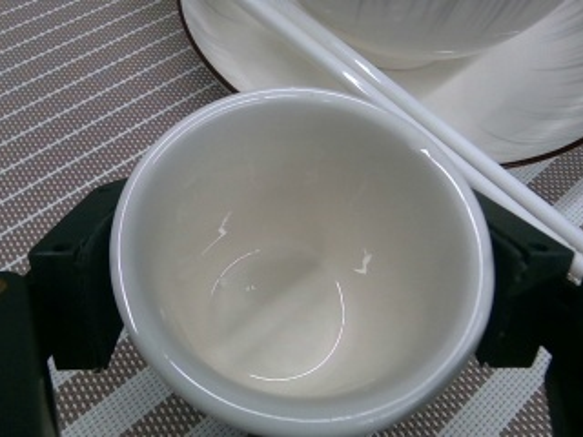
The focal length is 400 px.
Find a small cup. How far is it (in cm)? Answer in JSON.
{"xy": [303, 264], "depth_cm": 11.2}
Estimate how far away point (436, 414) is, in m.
0.117
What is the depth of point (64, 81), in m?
0.175
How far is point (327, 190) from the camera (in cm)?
10.1
